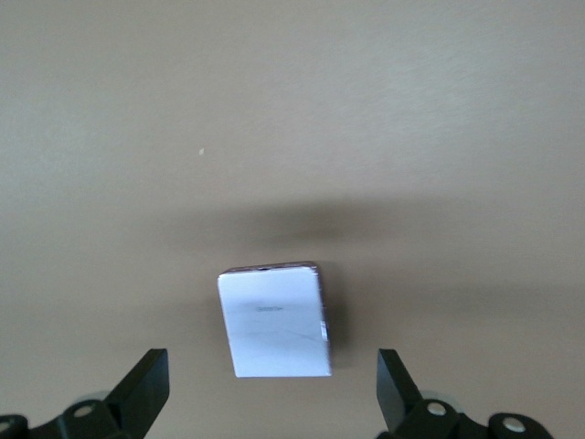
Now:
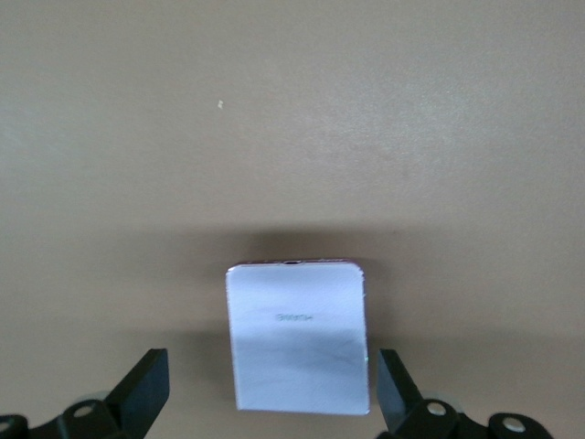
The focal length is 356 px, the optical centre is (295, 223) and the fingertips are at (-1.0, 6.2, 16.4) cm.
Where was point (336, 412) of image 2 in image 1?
[307, 375]
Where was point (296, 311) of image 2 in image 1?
[271, 304]
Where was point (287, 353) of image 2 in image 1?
[266, 335]
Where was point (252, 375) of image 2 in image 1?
[243, 352]
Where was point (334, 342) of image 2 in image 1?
[300, 325]
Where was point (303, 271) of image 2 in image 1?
[273, 275]
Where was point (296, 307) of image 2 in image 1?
[270, 301]
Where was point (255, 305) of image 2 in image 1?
[240, 302]
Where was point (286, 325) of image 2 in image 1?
[264, 314]
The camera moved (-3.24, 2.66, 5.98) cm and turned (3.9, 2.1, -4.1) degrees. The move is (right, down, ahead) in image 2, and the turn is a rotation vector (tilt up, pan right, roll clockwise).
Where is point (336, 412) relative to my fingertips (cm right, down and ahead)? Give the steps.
In image 1: (307, 375)
Lens distortion: small
With the camera's turn undone = (307, 375) rotated by (-3.9, -2.1, 4.1) degrees = (282, 405)
Parallax in x = 282 − 336 = -54 px
Pixels from centre = 282 − 295 = -13 px
Depth = (focal length × move right − pixels from centre × move ahead) / parallax = (356 × (-3.24) − (-13) × 5.98) / (-54) = (-1153.44 − (-77.74)) / (-54) = -1075.7 / (-54) = 19.9 cm
Right of the camera = (x − centre x) × depth / focal length = (336 − 295) × 19.9 / 356 = 2.3 cm
Down from the camera = (y − centre y) × depth / focal length = (412 − 223) × 19.9 / 356 = 10.6 cm
From the fingertips = (right, down, depth) − fingertips = (2.3, 10.6, 19.9) − (-1.0, 6.2, 16.4) = (3.3, 4.4, 3.5) cm
Would the fingertips close on that exact spot? no
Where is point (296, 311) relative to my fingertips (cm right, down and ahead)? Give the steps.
In image 1: (271, 304)
Lens distortion: small
With the camera's turn undone = (271, 304) rotated by (-3.9, -2.1, 4.1) degrees = (251, 328)
Parallax in x = 251 − 296 = -45 px
Pixels from centre = 251 − 295 = -44 px
Depth = (focal length × move right − pixels from centre × move ahead) / parallax = (356 × (-3.24) − (-44) × 5.98) / (-45) = (-1153.44 − (-263.12)) / (-45) = -890.32 / (-45) = 19.8 cm
Right of the camera = (x − centre x) × depth / focal length = (296 − 295) × 19.8 / 356 = 0.1 cm
Down from the camera = (y − centre y) × depth / focal length = (311 − 223) × 19.8 / 356 = 4.9 cm
From the fingertips = (right, down, depth) − fingertips = (0.1, 4.9, 19.8) − (-1.0, 6.2, 16.4) = (1.1, -1.3, 3.4) cm
Would the fingertips close on that exact spot? no
